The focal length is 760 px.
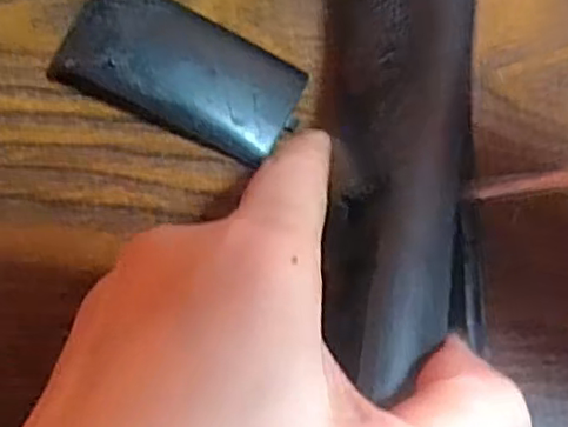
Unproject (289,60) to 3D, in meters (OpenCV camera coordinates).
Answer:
(0.002, -0.045, 0.228)

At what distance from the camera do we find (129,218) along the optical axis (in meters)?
0.208

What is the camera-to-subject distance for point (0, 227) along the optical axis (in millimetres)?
208

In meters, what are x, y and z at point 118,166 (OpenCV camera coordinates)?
(-0.047, -0.013, 0.215)

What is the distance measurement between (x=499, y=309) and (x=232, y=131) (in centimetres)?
8.7

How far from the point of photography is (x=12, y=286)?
0.203 m

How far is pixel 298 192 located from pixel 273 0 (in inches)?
3.83

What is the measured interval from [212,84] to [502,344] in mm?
105

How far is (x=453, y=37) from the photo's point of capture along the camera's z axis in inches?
7.23

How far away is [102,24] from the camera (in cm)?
20.9

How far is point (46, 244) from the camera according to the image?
0.678 ft

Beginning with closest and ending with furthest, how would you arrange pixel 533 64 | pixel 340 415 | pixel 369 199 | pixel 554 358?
pixel 340 415 < pixel 369 199 < pixel 554 358 < pixel 533 64

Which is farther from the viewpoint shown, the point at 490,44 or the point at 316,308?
the point at 490,44

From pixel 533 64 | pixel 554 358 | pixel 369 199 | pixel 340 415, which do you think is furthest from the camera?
pixel 533 64

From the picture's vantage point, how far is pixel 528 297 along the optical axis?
0.683ft

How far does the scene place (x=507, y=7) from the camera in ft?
0.778

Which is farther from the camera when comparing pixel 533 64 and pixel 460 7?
pixel 533 64

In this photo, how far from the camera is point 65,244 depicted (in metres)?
0.206

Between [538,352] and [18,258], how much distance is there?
0.141m

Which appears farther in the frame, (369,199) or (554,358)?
(554,358)

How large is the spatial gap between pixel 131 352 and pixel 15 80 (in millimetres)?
117

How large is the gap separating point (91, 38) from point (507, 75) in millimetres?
120

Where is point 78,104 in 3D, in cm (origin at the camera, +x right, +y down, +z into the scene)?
(-6.0, -3.2, 22.0)
